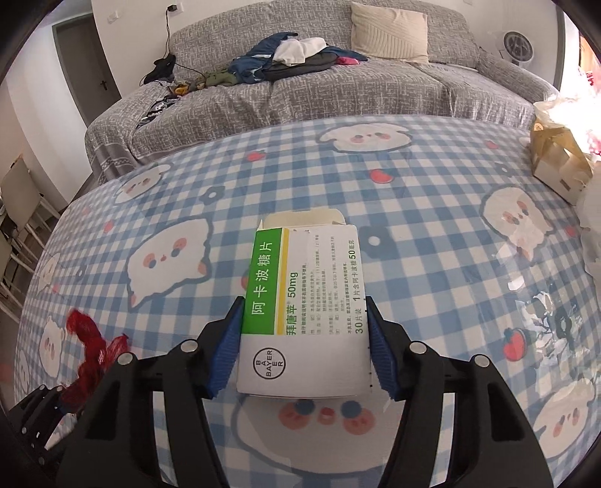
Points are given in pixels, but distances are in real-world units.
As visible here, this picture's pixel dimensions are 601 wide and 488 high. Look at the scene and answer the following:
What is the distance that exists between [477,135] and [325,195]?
0.272 meters

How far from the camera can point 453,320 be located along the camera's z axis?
119 millimetres

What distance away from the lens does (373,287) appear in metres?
0.142

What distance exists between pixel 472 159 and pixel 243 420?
1.085 ft

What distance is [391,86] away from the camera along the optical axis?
0.631m

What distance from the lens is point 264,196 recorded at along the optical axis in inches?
8.23

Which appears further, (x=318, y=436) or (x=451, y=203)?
(x=451, y=203)

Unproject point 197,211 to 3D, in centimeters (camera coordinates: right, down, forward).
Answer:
(-10.9, -3.3, 21.2)

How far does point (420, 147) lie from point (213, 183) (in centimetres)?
24.1

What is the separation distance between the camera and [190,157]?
0.291 meters

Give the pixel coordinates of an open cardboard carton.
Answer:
(560, 164)

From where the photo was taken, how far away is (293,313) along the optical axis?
0.350ft

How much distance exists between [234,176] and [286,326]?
18.8 centimetres

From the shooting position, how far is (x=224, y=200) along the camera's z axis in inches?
8.45

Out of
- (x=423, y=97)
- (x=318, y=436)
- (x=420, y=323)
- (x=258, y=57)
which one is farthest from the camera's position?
(x=258, y=57)

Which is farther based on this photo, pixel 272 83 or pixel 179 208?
pixel 272 83

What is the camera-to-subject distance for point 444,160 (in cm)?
21.3

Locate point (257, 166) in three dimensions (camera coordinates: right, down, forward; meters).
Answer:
(-0.055, -0.086, 0.242)

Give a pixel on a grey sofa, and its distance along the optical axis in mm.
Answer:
(338, 86), 637 mm
